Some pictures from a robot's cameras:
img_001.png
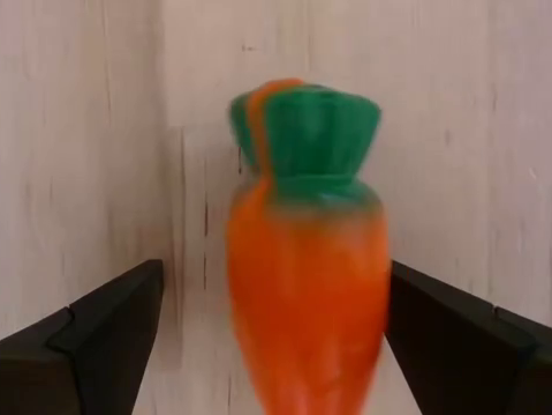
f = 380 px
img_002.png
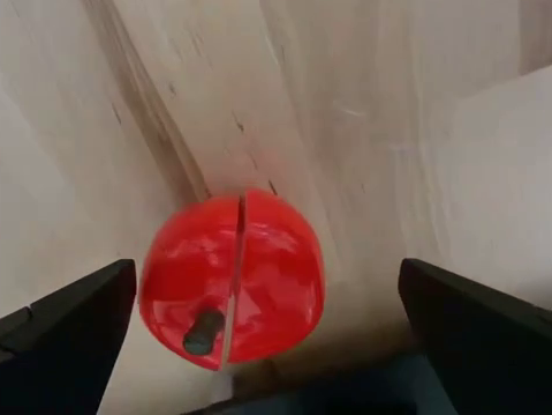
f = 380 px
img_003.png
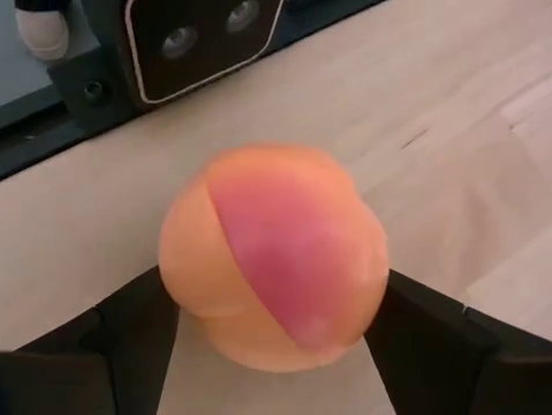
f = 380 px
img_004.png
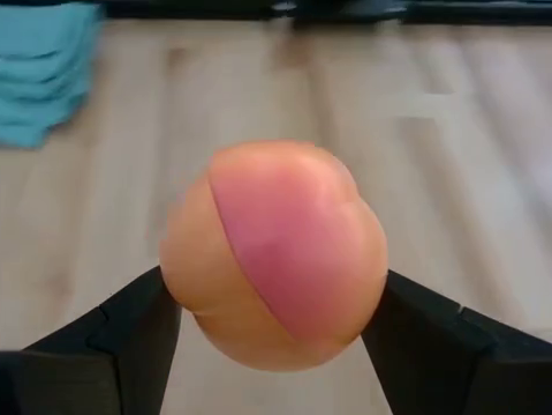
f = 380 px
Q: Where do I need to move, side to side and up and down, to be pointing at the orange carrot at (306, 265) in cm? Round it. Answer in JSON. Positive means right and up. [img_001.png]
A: {"right_cm": 0, "up_cm": 2}
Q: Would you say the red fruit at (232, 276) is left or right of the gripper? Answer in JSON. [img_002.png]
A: {"result": "left"}
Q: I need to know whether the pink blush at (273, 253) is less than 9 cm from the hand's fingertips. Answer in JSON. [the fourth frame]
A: {"result": true}
